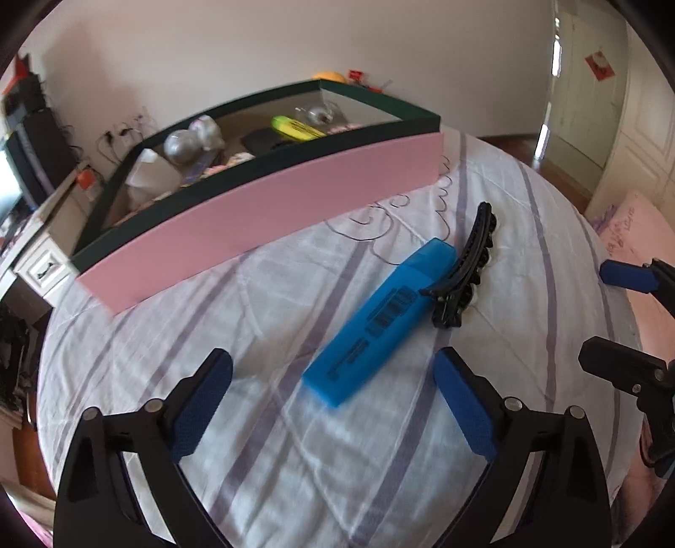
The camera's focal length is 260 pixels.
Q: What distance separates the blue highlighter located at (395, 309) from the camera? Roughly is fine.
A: Approximately 12 cm.
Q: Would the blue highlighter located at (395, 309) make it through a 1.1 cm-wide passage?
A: No
